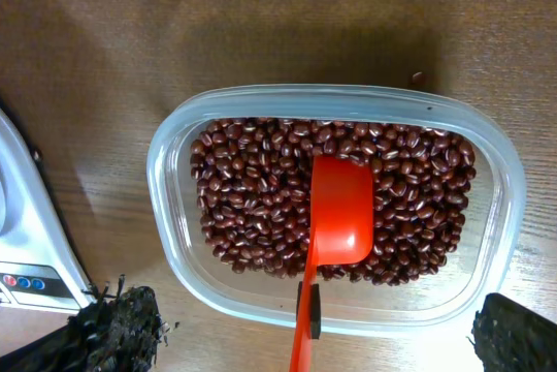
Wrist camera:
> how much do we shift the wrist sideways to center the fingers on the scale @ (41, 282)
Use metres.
About 0.235 m to the left.
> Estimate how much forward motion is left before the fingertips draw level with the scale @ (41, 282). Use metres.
Still 0.145 m.
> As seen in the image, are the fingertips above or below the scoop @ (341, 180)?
In the image, the fingertips are below the scoop @ (341, 180).
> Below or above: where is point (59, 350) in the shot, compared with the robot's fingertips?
Point (59, 350) appears below the robot's fingertips in the shot.
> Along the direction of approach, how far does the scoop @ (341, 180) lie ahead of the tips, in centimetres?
7.0 cm more.
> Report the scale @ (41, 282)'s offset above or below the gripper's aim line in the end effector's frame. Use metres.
Move 0.118 m down.
